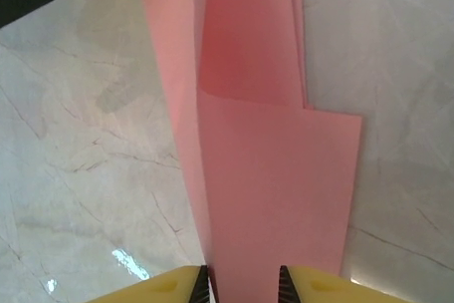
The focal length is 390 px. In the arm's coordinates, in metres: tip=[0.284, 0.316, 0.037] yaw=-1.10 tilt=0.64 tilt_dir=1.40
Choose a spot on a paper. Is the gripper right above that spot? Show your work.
Paper: pixel (269, 161)
Where the gripper would land: (285, 252)
Error right in the image ≈ -0.005 m
Error up in the image ≈ 0.026 m
Image right, in the arm's axes = (cos(yaw), sin(yaw)) = (cos(-1.10), sin(-1.10)) = (0.454, -0.891)
Image up, in the arm's axes = (-sin(yaw), cos(yaw)) = (0.891, 0.454)
Move = error right · image right + error up · image up = -0.005 · (0.454, -0.891) + 0.026 · (0.891, 0.454) = (0.021, 0.016) m
New position = tip + move = (0.284, 0.316) + (0.021, 0.016) = (0.305, 0.332) m
Length of the move = √(0.021² + 0.016²) = 0.026 m
Lined up (within 0.02 m)? 0.026 ≥ 0.02, so no
